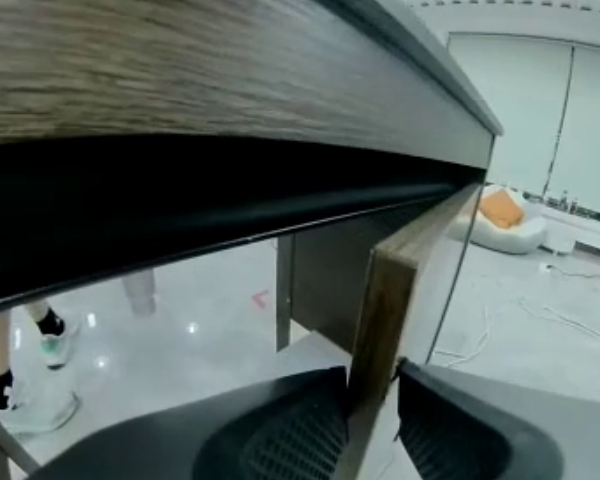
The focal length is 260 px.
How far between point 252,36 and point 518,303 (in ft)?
5.570

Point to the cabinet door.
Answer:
(407,283)

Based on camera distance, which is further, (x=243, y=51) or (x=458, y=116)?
(x=458, y=116)

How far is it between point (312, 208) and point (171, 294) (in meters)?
1.258

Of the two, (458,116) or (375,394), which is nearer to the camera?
(375,394)

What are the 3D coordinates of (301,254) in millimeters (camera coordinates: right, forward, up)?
(3, 669, -35)

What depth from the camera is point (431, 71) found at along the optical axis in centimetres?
13.5

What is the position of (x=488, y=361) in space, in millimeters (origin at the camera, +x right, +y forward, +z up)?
(697, 802, -485)

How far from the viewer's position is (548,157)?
7.328ft

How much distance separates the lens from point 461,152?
21.7 cm

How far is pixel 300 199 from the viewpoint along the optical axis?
0.395 feet

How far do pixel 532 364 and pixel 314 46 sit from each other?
125.5 centimetres

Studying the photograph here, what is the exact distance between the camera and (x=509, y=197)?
6.831ft

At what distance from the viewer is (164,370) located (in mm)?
808

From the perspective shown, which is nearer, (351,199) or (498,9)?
(351,199)

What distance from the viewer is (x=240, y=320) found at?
1068 mm

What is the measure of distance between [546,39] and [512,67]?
597mm

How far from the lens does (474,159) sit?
253 mm
